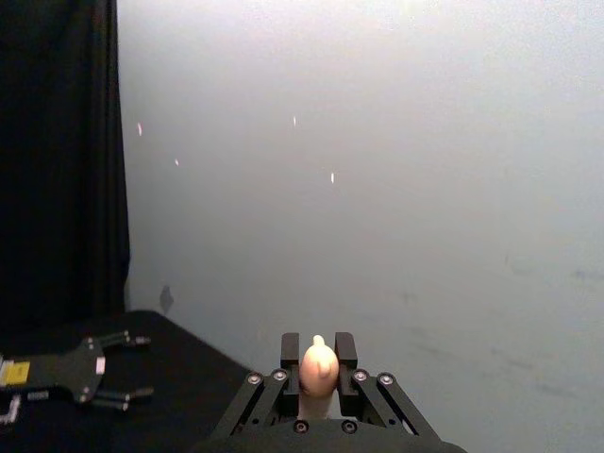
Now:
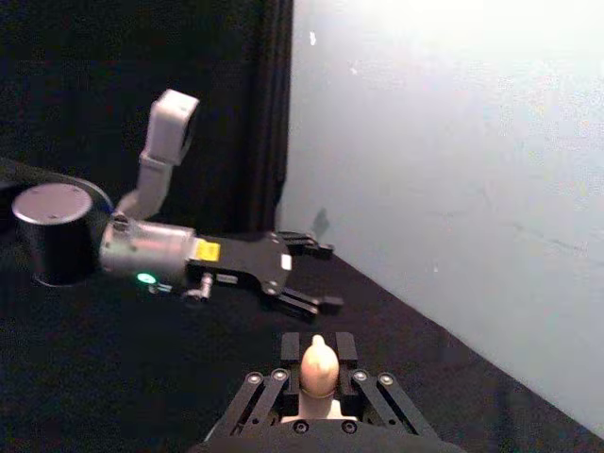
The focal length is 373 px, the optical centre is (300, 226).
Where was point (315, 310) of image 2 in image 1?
[126, 406]
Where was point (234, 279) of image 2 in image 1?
[45, 395]
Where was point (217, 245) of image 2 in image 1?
[27, 364]
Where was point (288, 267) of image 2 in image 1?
[101, 371]
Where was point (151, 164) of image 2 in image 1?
out of view
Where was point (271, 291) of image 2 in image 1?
[82, 398]
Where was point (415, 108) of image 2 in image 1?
[227, 198]
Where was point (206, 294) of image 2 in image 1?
[13, 419]
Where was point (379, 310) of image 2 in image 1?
[216, 379]
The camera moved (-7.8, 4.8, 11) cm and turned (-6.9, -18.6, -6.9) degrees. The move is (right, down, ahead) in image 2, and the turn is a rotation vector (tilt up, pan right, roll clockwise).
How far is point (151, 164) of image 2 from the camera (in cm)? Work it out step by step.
In image 1: out of view, so can't triangulate
Depth by eye ≈ 27.8 cm
